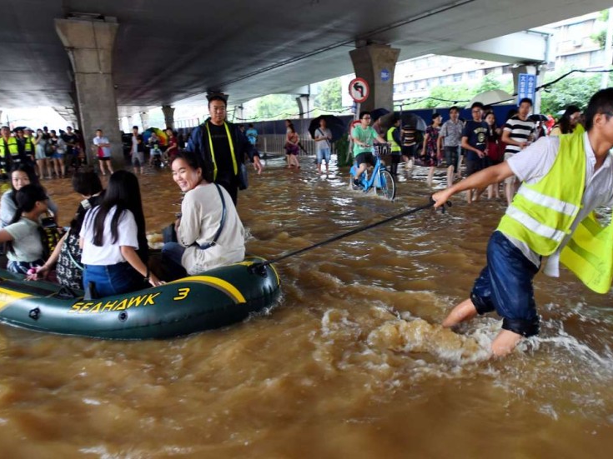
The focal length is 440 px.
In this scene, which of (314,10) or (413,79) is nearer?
(314,10)

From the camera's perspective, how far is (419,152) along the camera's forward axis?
14.1 metres

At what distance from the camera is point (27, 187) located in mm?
3685

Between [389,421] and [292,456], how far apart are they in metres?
0.55

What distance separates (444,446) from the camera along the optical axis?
2126mm

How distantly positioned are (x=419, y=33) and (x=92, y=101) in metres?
10.8

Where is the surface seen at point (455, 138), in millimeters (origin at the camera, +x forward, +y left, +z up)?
(9264, -3088, 1883)

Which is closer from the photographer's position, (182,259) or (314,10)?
(182,259)

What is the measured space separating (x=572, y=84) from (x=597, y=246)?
3024cm

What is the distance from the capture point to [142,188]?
11.2m

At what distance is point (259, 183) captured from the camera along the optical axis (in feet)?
38.2

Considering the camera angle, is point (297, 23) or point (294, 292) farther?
point (297, 23)

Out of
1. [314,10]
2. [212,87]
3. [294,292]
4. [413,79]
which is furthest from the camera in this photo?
[413,79]

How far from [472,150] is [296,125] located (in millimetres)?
16264

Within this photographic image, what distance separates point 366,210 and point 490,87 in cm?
3249

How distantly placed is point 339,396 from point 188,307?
1.27 meters

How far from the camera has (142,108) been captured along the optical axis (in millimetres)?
48549

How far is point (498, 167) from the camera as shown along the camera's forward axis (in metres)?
2.43

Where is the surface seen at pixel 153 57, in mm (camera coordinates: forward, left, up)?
(18694, 6491, 7301)

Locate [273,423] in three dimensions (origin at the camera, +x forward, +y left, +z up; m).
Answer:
(2.30, 0.17, -1.01)

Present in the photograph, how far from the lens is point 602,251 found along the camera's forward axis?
2479mm

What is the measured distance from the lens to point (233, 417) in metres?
2.35

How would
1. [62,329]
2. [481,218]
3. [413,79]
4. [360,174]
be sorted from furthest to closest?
[413,79] → [360,174] → [481,218] → [62,329]
